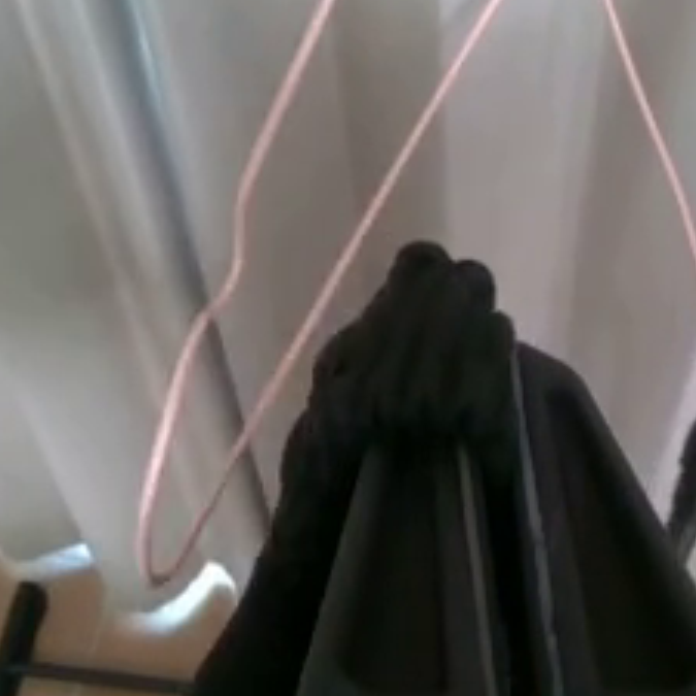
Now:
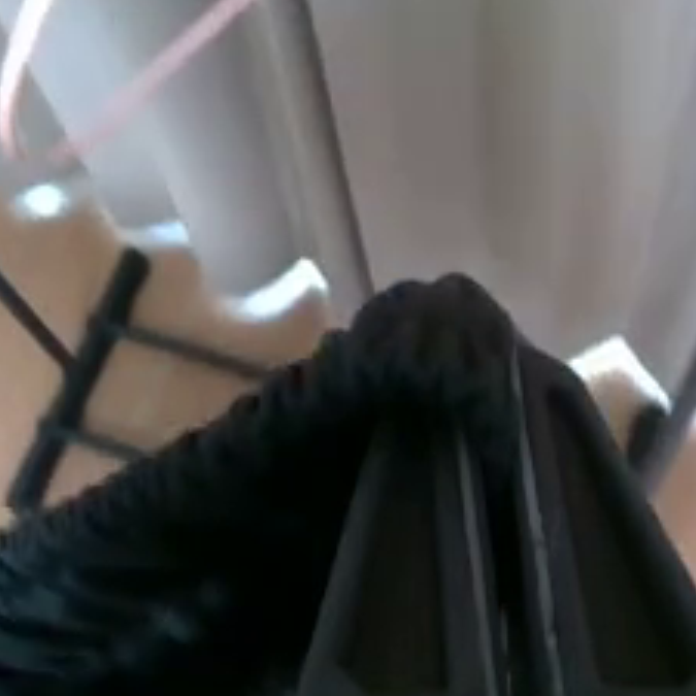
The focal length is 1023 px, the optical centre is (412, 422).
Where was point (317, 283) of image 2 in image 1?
[223, 581]
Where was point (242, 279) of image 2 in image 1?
[147, 591]
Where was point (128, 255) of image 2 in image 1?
[24, 590]
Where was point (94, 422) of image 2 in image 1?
out of view
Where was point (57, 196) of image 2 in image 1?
out of view
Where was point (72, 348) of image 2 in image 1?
out of view
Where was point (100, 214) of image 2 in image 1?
out of view
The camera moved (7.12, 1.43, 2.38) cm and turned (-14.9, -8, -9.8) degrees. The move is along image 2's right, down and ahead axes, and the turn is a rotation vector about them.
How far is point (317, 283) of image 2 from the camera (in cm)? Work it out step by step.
In image 1: (223, 581)
Lens distortion: small
Without the rotation = (223, 581) rotated by (14.9, 8, 9.8) degrees = (367, 292)
Shift in x = 367 - 317 = 50 px
Pixels from centre = 367 - 412 = -45 px
Depth = (focal length * move right - pixels from centre * move ahead) / shift = (1023 * 7.12 - (-45) * 2.38) / 50 = (7283.76 - (-107.1)) / 50 = 7390.86 / 50 = 147.8 cm
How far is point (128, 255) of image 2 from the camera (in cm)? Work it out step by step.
In image 1: (24, 590)
Lens distortion: small
Without the rotation = (24, 590) rotated by (14.9, 8, 9.8) degrees = (181, 268)
Shift in x = 181 - 128 = 53 px
Pixels from centre = 181 - 412 = -231 px
Depth = (focal length * move right - pixels from centre * move ahead) / shift = (1023 * 7.12 - (-231) * 2.38) / 53 = (7283.76 - (-549.78)) / 53 = 7833.54 / 53 = 147.8 cm
